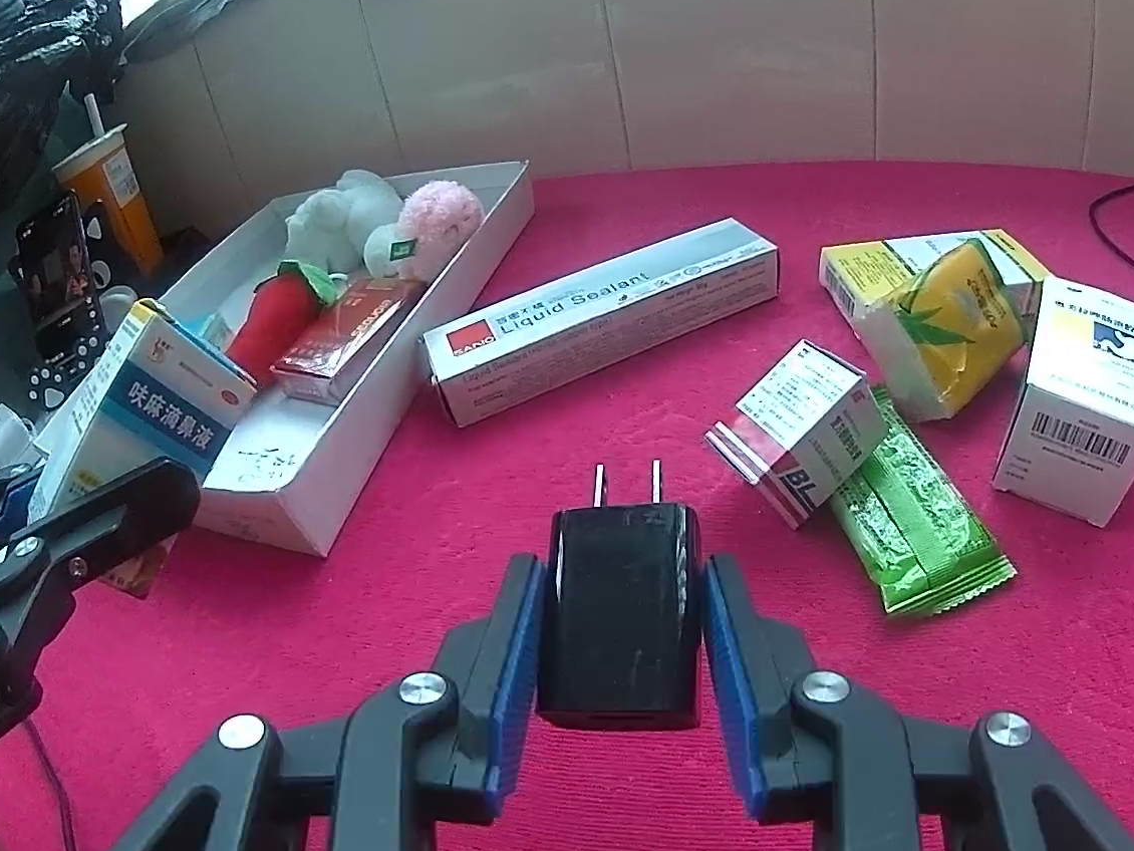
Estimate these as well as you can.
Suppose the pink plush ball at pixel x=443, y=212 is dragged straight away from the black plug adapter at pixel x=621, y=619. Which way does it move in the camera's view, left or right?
left
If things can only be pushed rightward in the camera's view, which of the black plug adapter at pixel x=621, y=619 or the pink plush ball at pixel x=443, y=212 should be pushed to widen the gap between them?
the black plug adapter
